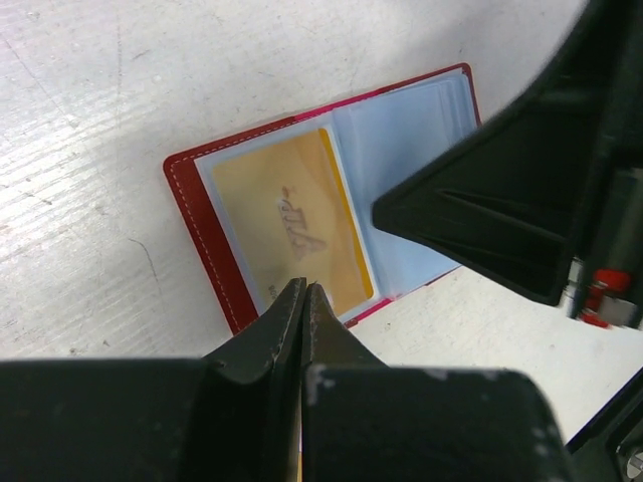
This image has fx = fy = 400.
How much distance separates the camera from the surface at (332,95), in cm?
Depth: 17.7 cm.
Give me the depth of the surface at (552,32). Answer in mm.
It's 224 mm away.
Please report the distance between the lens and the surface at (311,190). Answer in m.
Somewhere near 0.173 m.
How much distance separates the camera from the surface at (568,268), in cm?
Somewhere near 11.6 cm.
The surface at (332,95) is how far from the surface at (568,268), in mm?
That's roughly 118 mm.
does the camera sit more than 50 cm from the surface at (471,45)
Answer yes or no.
No.
